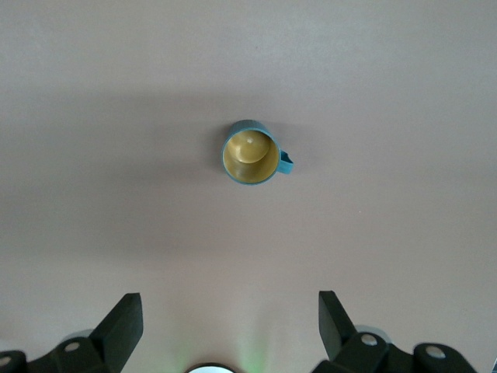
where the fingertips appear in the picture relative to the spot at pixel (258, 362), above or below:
above
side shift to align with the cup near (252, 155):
right: 0.7 inches
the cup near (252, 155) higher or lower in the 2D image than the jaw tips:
higher
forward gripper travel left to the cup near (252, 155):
14.0 inches
